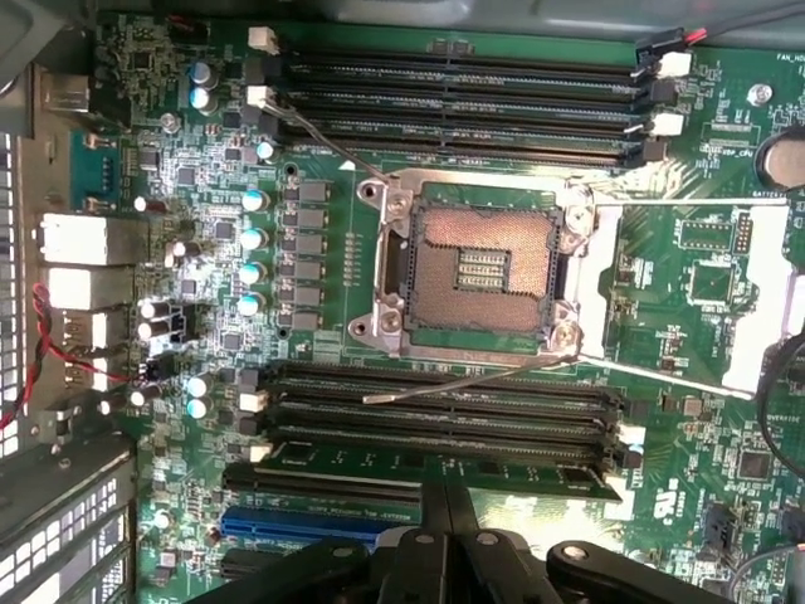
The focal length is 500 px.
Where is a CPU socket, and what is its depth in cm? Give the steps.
Location: (482, 283)
Edges: (377, 261), (599, 276)
Apparent span = sqrt((599 - 377)^2 + (276 - 261)^2) = 223 px
True span ≈ 8.6 cm
Distance = focal length * true span / apparent span = 500 * 8.6 / 223 = 19.3 cm
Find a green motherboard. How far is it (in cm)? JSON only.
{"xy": [694, 286], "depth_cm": 19.8}
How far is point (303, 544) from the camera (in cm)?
21.9
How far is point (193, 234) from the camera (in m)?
0.20
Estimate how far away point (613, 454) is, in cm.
19.4
